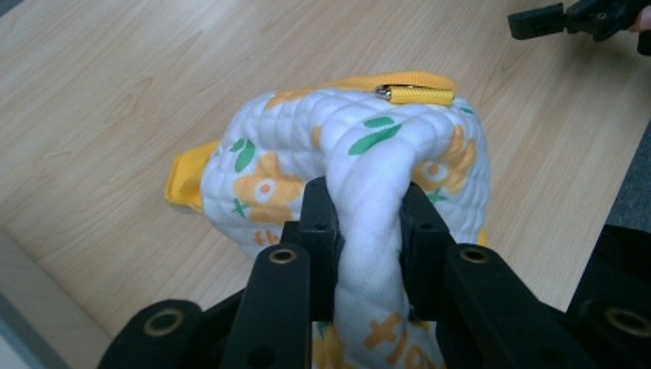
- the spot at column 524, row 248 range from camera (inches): 10
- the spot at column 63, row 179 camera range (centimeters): 29
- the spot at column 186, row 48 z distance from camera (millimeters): 334
